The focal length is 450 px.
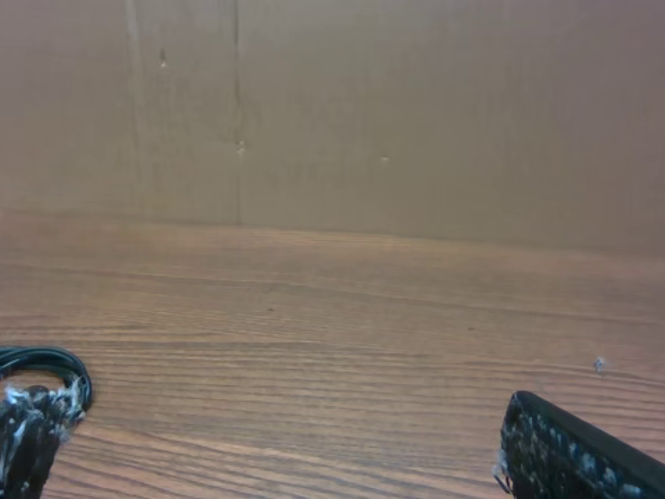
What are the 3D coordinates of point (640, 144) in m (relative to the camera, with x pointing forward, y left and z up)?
(0.572, -0.365, 0.125)

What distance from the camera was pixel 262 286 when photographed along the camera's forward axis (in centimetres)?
49.5

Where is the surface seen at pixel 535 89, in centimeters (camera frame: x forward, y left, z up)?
(55.2, -23.7, 18.9)

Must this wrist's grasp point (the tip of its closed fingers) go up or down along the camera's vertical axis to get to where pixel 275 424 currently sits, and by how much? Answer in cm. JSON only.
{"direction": "down", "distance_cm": 9.2}

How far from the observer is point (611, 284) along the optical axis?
0.539 meters

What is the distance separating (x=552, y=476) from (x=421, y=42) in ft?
1.763

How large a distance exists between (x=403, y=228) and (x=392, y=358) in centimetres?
26.6

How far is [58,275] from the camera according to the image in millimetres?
489

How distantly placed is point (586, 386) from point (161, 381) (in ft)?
1.127

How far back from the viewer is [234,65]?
0.554 m

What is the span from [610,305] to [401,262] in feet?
0.721

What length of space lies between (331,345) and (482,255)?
274 millimetres

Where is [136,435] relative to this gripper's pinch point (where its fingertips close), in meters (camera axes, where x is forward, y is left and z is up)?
(0.208, 0.128, -0.097)

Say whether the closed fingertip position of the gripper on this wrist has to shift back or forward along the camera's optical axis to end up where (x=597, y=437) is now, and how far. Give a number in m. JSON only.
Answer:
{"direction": "back", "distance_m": 0.019}

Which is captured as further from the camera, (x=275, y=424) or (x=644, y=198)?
(x=644, y=198)

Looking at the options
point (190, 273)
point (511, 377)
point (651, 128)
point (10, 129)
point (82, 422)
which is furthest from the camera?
point (10, 129)

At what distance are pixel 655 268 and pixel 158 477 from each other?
1.976 ft

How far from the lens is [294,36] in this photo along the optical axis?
539 millimetres

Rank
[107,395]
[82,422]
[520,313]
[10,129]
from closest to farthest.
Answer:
1. [82,422]
2. [107,395]
3. [520,313]
4. [10,129]

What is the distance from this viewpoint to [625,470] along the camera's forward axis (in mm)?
68

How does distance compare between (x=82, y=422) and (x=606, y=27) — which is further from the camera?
(x=606, y=27)

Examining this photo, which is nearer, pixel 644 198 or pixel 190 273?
pixel 190 273

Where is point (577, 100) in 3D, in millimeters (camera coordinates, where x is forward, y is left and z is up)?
(555, -285, 175)

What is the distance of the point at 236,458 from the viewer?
294 mm

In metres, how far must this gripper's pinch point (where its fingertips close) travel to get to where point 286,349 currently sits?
0.311

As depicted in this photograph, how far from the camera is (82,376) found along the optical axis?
0.325m

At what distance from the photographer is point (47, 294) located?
452 mm
